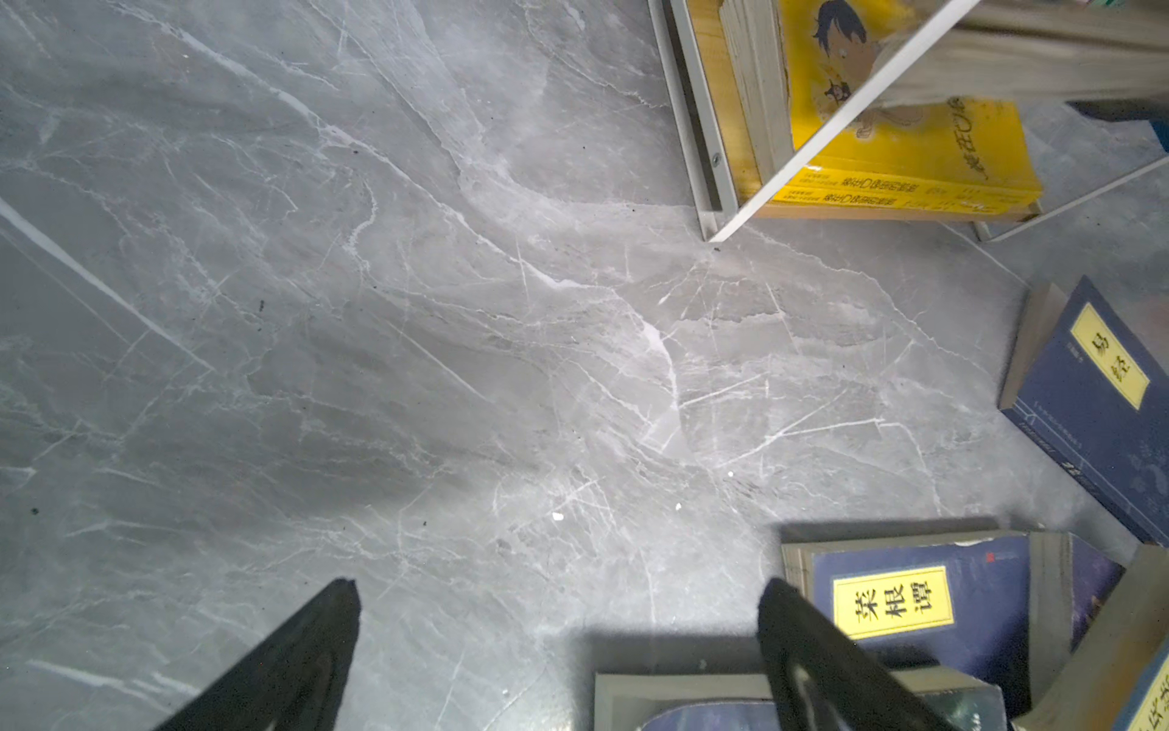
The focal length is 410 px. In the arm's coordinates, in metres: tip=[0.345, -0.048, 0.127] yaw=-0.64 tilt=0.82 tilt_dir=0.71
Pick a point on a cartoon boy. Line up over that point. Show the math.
Cartoon boy: at (850, 49)
Spot straight below the gripper: (503, 560)
Offset right in the image ~ 0.197 m
Offset up in the image ~ 0.274 m
Image right, in the arm's axes = (cos(yaw), sin(yaw)) = (cos(-0.64), sin(-0.64)) = (0.802, -0.597)
Image up, in the arm's axes = (-sin(yaw), cos(yaw)) = (0.597, 0.802)
Move = offset right * image right + offset up * image up = 0.197 * (0.802, -0.597) + 0.274 * (0.597, 0.802) = (0.322, 0.102) m
Target = tip + move = (0.345, -0.048) + (0.322, 0.102) = (0.667, 0.054) m
Distance to move = sqrt(0.322**2 + 0.102**2) = 0.338 m
Already lined up (within 0.02 m)? 0.338 >= 0.02, so no
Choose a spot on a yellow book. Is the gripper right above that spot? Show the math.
Yellow book: at (939, 156)
Spot straight below the gripper: (503, 560)
Offset right in the image ~ 0.261 m
Offset up in the image ~ 0.218 m
Image right, in the arm's axes = (cos(yaw), sin(yaw)) = (cos(-0.64), sin(-0.64)) = (0.802, -0.597)
Image up, in the arm's axes = (-sin(yaw), cos(yaw)) = (0.597, 0.802)
Move = offset right * image right + offset up * image up = 0.261 * (0.802, -0.597) + 0.218 * (0.597, 0.802) = (0.339, 0.019) m
Target = tip + move = (0.345, -0.048) + (0.339, 0.019) = (0.684, -0.029) m
Distance to move = sqrt(0.339**2 + 0.019**2) = 0.340 m
Lined up (within 0.02 m)? 0.340 >= 0.02, so no
